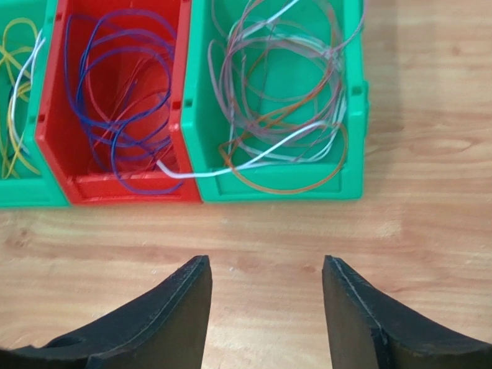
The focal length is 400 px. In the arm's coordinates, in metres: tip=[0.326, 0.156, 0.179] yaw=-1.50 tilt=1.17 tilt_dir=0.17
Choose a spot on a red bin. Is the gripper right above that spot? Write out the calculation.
Red bin: at (127, 194)
Where the gripper would land: (317, 302)
Error right in the image ≈ -0.144 m
Error up in the image ≈ 0.086 m
Image right, in the arm's axes = (cos(yaw), sin(yaw)) = (cos(-1.50), sin(-1.50)) = (0.071, -0.997)
Image up, in the arm's axes = (-sin(yaw), cos(yaw)) = (0.997, 0.071)
Move = error right × image right + error up × image up = -0.144 × (0.071, -0.997) + 0.086 × (0.997, 0.071) = (0.076, 0.150) m
Target = tip + move = (0.326, 0.156) + (0.076, 0.150) = (0.402, 0.306) m
Length of the move = √(0.076² + 0.150²) = 0.168 m
Lined up (within 0.02 m)? 0.168 ≥ 0.02, so no
